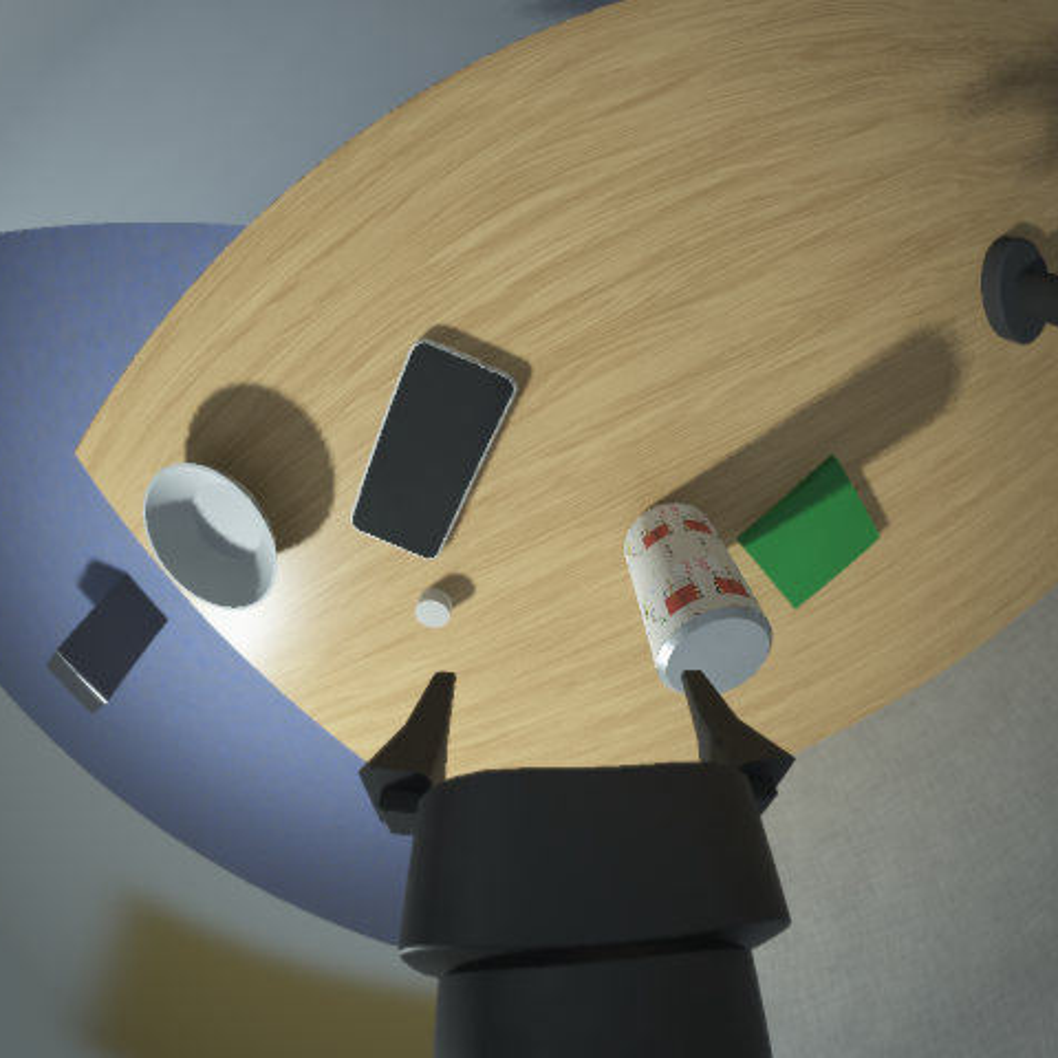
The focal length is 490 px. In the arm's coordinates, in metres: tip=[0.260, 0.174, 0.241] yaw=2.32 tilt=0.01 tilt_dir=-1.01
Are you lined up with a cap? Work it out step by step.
Cap: at (433, 607)
Going straight down, the gripper lands at: (551, 450)
Error right in the picture ≈ -0.083 m
Error up in the picture ≈ -0.119 m
Picture right, in the arm's axes = (cos(yaw), sin(yaw)) = (cos(2.32), sin(2.32)) = (-0.681, 0.732)
Picture up, in the arm's axes = (-sin(yaw), cos(yaw)) = (-0.732, -0.681)
Move = error right × picture right + error up × picture up = -0.083 × (-0.681, 0.732) + (-0.119) × (-0.732, -0.681) = (0.144, 0.020) m
New position = tip + move = (0.260, 0.174) + (0.144, 0.020) = (0.404, 0.194) m
Length of the move = √(0.144² + 0.020²) = 0.145 m
Lined up (within 0.02 m)? 0.145 ≥ 0.02, so no
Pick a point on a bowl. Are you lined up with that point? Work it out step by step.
Bowl: at (210, 536)
Going straight down, the gripper lands at: (551, 450)
Error right in the picture ≈ -0.273 m
Error up in the picture ≈ -0.070 m
Picture right, in the arm's axes = (cos(yaw), sin(yaw)) = (cos(2.32), sin(2.32)) = (-0.681, 0.732)
Picture up, in the arm's axes = (-sin(yaw), cos(yaw)) = (-0.732, -0.681)
Move = error right × picture right + error up × picture up = -0.273 × (-0.681, 0.732) + (-0.070) × (-0.732, -0.681) = (0.237, -0.152) m
New position = tip + move = (0.260, 0.174) + (0.237, -0.152) = (0.497, 0.022) m
Length of the move = √(0.237² + (-0.152)²) = 0.282 m
Lined up (within 0.02 m)? 0.282 ≥ 0.02, so no
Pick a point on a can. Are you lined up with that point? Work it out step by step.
Can: at (695, 600)
Going straight down, the gripper lands at: (551, 450)
Error right in the picture ≈ 0.072 m
Error up in the picture ≈ -0.037 m
Picture right, in the arm's axes = (cos(yaw), sin(yaw)) = (cos(2.32), sin(2.32)) = (-0.681, 0.732)
Picture up, in the arm's axes = (-sin(yaw), cos(yaw)) = (-0.732, -0.681)
Move = error right × picture right + error up × picture up = 0.072 × (-0.681, 0.732) + (-0.037) × (-0.732, -0.681) = (-0.022, 0.078) m
New position = tip + move = (0.260, 0.174) + (-0.022, 0.078) = (0.238, 0.252) m
Length of the move = √((-0.022)² + 0.078²) = 0.081 m
Lined up (within 0.02 m)? 0.081 ≥ 0.02, so no
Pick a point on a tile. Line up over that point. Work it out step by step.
Tile: at (812, 534)
Going straight down, the gripper lands at: (551, 450)
Error right in the picture ≈ 0.204 m
Error up in the picture ≈ -0.053 m
Picture right, in the arm's axes = (cos(yaw), sin(yaw)) = (cos(2.32), sin(2.32)) = (-0.681, 0.732)
Picture up, in the arm's axes = (-sin(yaw), cos(yaw)) = (-0.732, -0.681)
Move = error right × picture right + error up × picture up = 0.204 × (-0.681, 0.732) + (-0.053) × (-0.732, -0.681) = (-0.100, 0.185) m
New position = tip + move = (0.260, 0.174) + (-0.100, 0.185) = (0.160, 0.359) m
Length of the move = √((-0.100)² + 0.185²) = 0.210 m
Lined up to begin with (within 0.02 m)? 0.210 ≥ 0.02, so no
